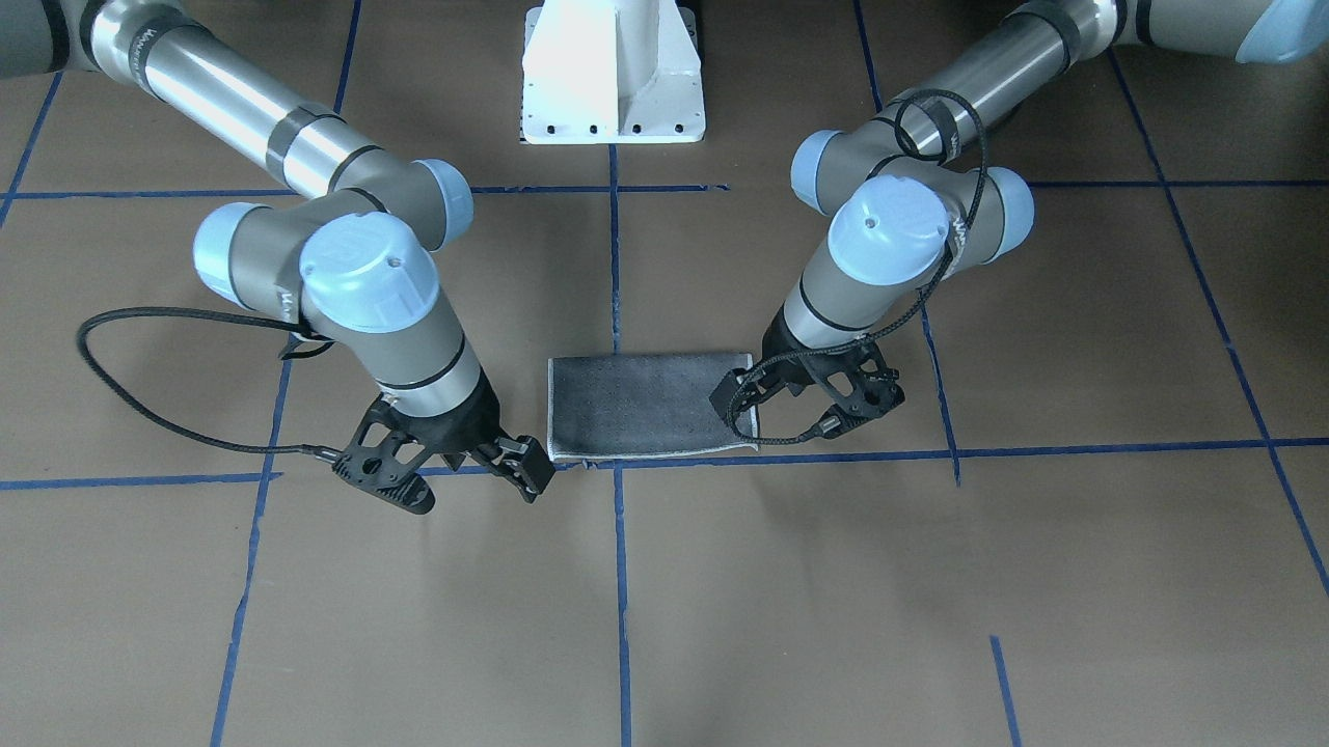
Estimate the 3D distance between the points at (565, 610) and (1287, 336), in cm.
99.5
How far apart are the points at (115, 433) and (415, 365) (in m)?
0.561
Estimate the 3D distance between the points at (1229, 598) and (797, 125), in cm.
80.3
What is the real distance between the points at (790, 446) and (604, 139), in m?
0.514
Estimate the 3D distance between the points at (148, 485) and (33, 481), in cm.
12.0
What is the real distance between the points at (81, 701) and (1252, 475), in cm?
130.8
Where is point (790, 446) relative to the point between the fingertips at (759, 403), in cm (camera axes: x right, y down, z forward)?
4.5, 5.4, 5.9
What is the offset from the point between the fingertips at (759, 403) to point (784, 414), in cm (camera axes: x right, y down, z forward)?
4.1, 1.7, 8.3
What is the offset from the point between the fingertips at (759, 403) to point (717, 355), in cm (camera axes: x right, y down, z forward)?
-3.9, -5.6, 9.0
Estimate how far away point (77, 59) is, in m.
0.653
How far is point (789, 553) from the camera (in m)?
0.805
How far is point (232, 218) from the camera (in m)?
0.510
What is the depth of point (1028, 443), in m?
0.868
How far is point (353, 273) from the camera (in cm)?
43.9
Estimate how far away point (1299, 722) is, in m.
0.750
